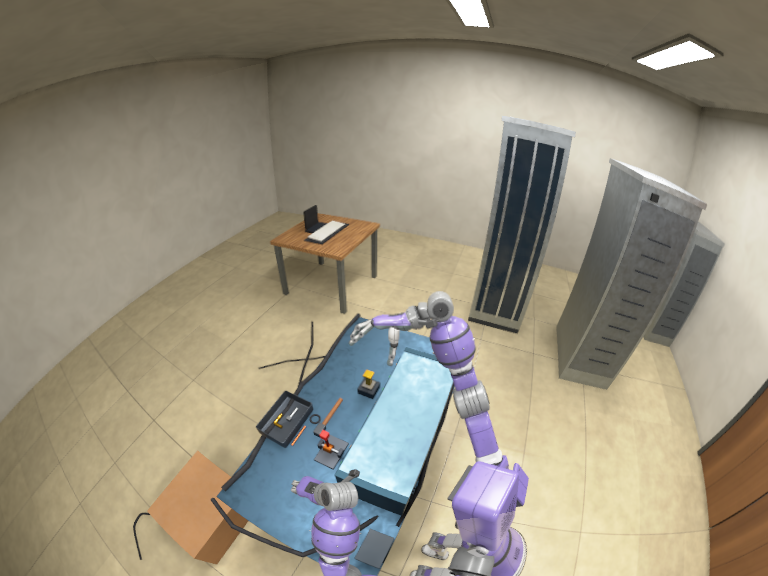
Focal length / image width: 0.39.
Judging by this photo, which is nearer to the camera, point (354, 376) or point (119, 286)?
point (354, 376)

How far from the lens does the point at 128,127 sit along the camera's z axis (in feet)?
8.47

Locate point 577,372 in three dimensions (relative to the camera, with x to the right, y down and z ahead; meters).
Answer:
(1.900, 0.830, 2.453)

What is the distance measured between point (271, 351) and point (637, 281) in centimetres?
339.9

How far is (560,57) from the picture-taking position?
2744 millimetres

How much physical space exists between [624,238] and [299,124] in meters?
5.33

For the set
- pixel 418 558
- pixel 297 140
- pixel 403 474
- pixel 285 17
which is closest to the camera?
pixel 403 474

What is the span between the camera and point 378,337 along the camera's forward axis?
1.84m

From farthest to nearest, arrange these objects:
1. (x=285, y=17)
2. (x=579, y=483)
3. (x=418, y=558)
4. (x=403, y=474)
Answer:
(x=285, y=17) → (x=579, y=483) → (x=418, y=558) → (x=403, y=474)

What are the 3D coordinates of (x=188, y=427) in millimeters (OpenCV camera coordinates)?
(-1694, 1209, 2028)

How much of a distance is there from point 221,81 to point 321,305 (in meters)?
4.16

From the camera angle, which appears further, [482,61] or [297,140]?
[297,140]

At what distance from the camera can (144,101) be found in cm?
263.4

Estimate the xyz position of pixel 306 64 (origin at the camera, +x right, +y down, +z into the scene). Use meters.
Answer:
(-1.366, -3.941, 4.163)

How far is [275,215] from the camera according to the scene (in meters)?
5.97

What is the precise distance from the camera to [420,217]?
499.5 cm

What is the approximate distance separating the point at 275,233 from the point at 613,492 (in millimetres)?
5942

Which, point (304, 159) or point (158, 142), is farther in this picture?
point (304, 159)

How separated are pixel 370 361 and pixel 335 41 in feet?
15.55

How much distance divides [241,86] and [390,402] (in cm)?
560.7

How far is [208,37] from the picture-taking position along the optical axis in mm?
2267

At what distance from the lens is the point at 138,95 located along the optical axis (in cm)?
250.5

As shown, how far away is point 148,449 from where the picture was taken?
1.76 meters
